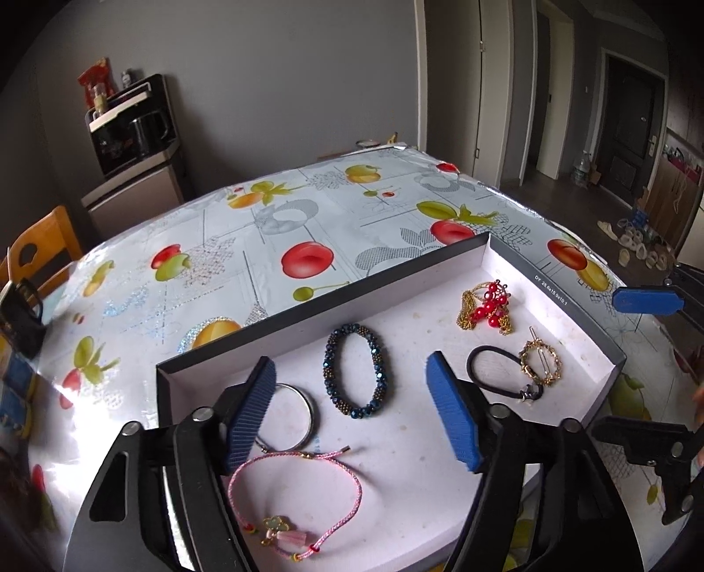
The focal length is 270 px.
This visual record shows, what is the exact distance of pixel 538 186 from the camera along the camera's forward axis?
2.070 m

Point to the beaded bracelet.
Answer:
(355, 371)

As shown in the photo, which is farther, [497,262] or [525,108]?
[525,108]

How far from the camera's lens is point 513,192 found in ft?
6.358

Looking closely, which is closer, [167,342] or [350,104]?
[167,342]

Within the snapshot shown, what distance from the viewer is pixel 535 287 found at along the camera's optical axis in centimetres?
19.0

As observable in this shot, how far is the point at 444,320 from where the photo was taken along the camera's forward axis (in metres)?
0.204

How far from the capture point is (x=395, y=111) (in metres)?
1.251

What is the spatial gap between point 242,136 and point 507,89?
189.0 cm

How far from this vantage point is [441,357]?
0.107 m

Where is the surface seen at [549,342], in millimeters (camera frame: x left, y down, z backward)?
(-162, 43, -178)

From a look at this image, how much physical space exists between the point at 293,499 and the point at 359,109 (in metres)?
1.488

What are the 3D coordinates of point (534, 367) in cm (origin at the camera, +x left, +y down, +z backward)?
(-13.7, 5.7, -16.5)

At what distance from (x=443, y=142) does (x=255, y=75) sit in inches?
61.41

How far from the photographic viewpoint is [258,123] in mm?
1019

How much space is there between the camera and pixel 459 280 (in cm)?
23.3

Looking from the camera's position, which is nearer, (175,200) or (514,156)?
(175,200)

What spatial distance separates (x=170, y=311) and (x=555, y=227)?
1.599ft
